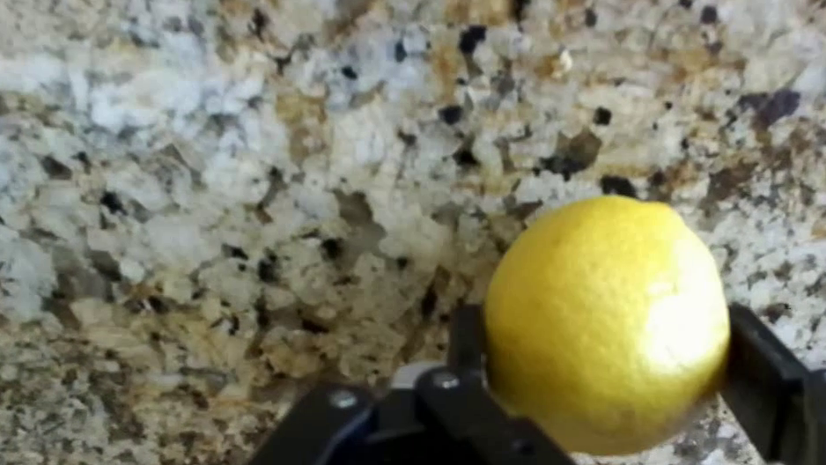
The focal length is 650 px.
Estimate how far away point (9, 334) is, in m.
0.186
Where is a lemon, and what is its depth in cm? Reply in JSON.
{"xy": [608, 334], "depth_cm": 13.4}
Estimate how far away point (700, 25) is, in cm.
16.7
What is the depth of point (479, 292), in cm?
19.4
